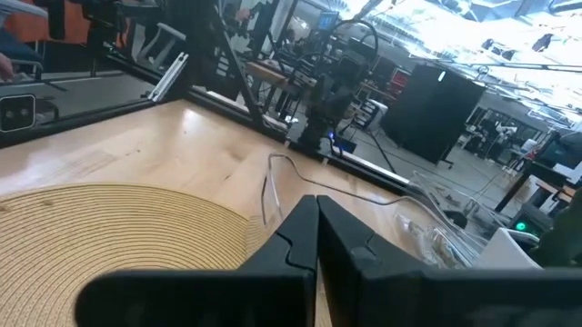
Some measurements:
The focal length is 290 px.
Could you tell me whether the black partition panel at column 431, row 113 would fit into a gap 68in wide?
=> yes
